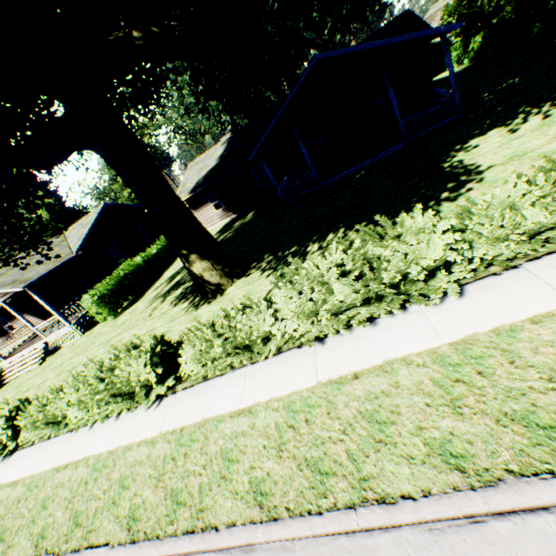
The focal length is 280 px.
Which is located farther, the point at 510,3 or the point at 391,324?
the point at 510,3

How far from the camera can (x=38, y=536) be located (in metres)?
5.79

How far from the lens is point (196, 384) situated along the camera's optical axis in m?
7.17

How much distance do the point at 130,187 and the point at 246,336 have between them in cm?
753

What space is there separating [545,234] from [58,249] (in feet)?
90.0

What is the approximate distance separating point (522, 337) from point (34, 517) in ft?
34.2

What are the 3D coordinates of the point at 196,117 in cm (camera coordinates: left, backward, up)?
(961, -3288, 1895)

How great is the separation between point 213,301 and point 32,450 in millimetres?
7492

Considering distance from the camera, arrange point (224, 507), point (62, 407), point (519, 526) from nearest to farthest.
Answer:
1. point (519, 526)
2. point (224, 507)
3. point (62, 407)

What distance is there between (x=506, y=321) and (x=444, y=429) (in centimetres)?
199

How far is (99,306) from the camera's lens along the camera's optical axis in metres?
17.2

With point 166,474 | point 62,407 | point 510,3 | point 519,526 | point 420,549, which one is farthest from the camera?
point 510,3

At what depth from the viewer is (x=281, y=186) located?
59.4 ft

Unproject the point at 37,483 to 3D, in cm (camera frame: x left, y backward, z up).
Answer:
(637, -737, -545)

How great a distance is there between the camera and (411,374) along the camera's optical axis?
14.2 feet

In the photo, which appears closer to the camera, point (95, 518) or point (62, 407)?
point (95, 518)

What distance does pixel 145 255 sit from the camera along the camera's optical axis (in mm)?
21609

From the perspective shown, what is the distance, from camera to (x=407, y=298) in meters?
5.14

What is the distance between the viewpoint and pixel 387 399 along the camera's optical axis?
4.22m

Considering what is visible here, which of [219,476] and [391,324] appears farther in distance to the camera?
[391,324]

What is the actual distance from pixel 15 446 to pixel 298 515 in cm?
1226

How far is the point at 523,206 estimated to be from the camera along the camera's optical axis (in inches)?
195

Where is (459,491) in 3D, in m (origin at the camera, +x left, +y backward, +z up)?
(-1.95, -3.00, -2.30)
